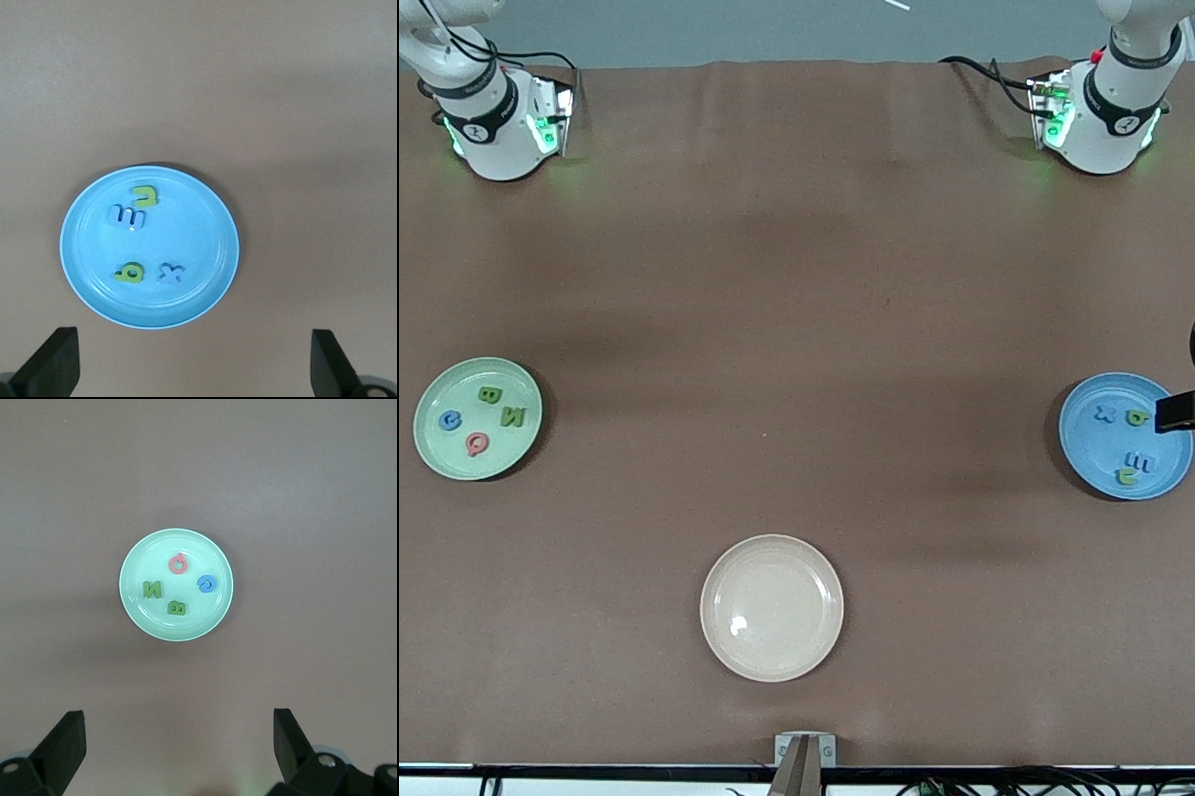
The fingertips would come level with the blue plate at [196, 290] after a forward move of 31.1 cm.
